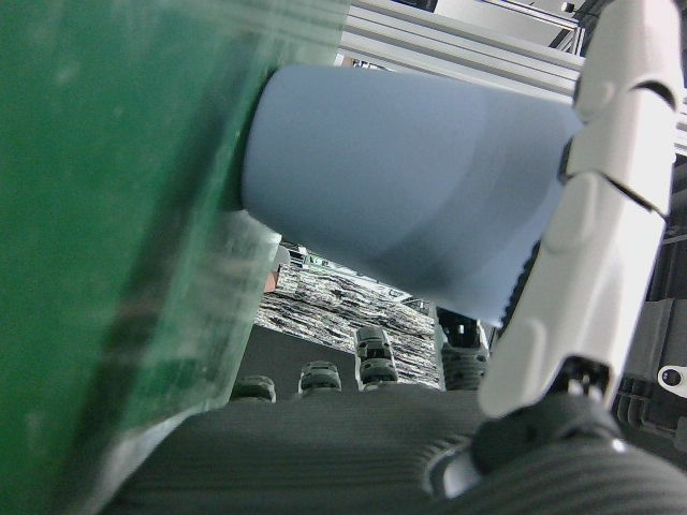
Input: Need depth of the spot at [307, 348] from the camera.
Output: roughly 66.6 centimeters
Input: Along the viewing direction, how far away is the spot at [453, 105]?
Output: roughly 13.7 centimeters
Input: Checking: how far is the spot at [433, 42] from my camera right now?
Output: roughly 52.9 centimeters
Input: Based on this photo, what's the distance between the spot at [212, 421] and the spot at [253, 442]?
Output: roughly 1.4 centimeters
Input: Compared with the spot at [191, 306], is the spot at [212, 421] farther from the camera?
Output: no
